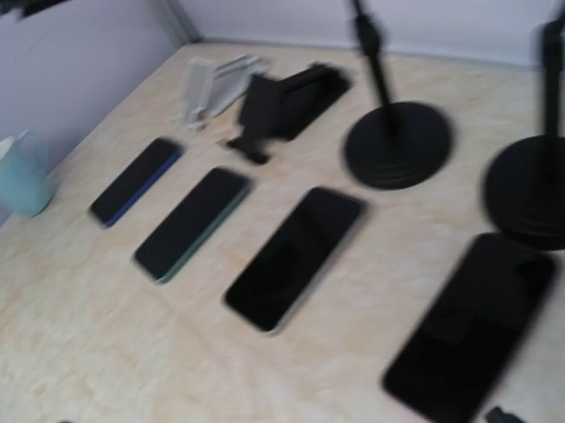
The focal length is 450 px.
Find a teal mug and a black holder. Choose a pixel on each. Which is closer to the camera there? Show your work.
Teal mug: at (26, 189), depth ≈ 63.0 cm
Black holder: at (291, 110), depth ≈ 54.5 cm
Compare the depths: 54.5 < 63.0
Answer: black holder
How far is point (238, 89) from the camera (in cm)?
64.5
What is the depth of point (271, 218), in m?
0.450
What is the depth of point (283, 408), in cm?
32.0
